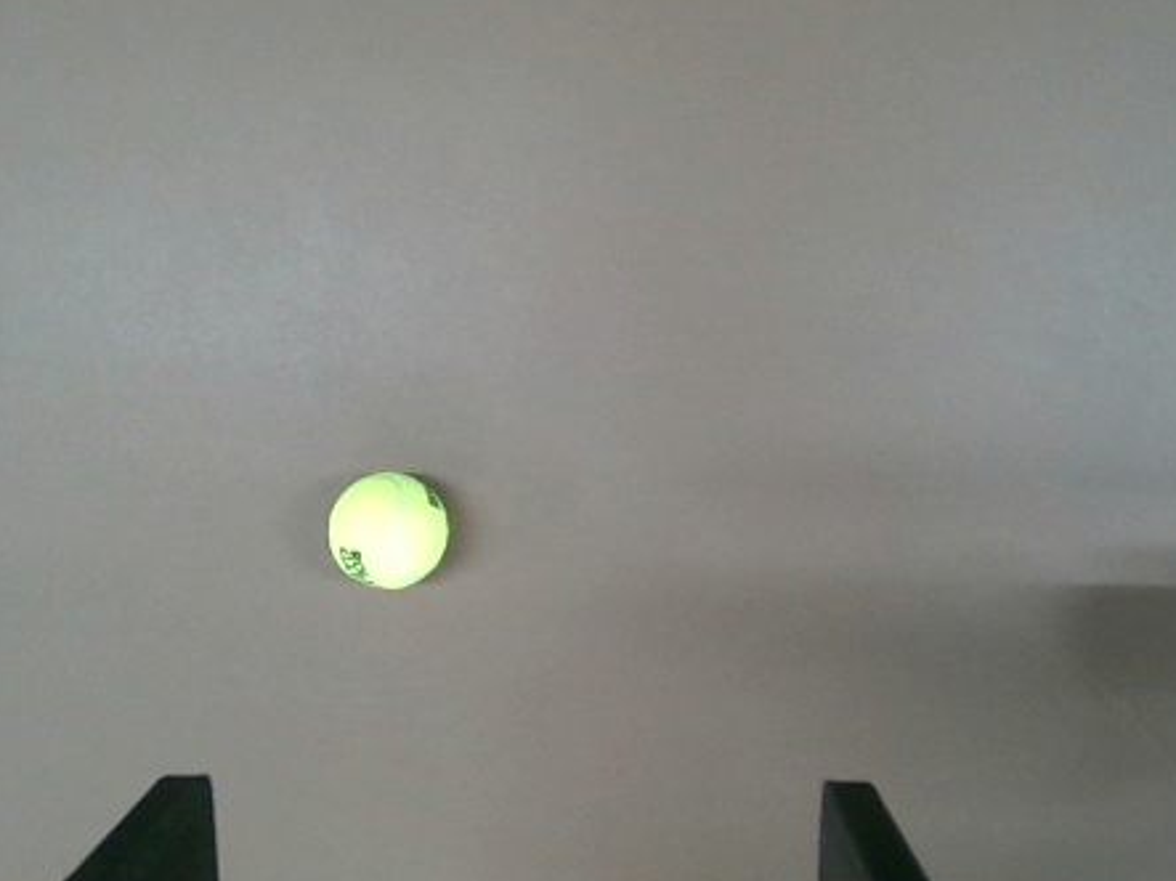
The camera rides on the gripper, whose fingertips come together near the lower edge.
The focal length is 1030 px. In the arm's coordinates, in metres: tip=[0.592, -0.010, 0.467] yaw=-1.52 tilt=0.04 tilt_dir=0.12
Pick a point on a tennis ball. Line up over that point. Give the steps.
Tennis ball: at (388, 518)
Spot straight below the gripper: (569, 519)
Gap right in the image ≈ -0.101 m
Gap up in the image ≈ 0.008 m
Image right, in the arm's axes = (cos(yaw), sin(yaw)) = (cos(-1.52), sin(-1.52)) = (0.051, -0.999)
Image up, in the arm's axes = (-sin(yaw), cos(yaw)) = (0.999, 0.051)
Move = gap right · image right + gap up · image up = -0.101 · (0.051, -0.999) + 0.008 · (0.999, 0.051) = (0.003, 0.101) m
Target = tip + move = (0.592, -0.010) + (0.003, 0.101) = (0.595, 0.091) m
Length of the move = √(0.003² + 0.101²) = 0.101 m
Lined up before moving (within 0.02 m)? 0.101 ≥ 0.02, so no
